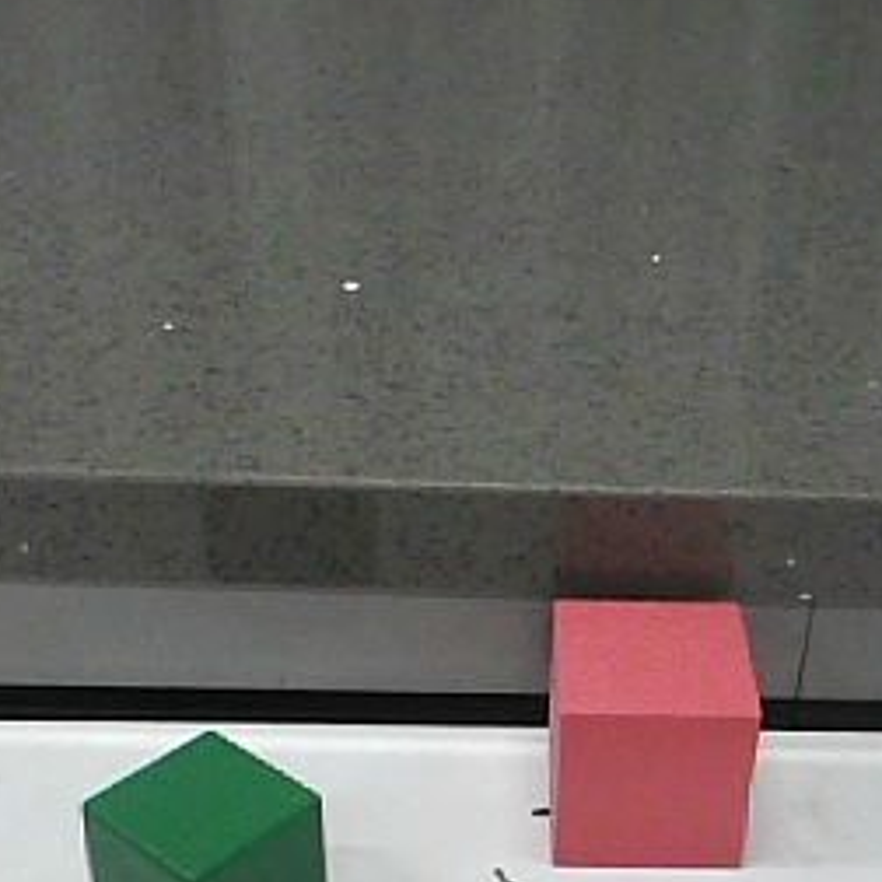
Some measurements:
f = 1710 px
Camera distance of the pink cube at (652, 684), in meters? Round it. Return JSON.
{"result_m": 0.51}
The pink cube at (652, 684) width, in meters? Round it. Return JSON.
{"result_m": 0.06}
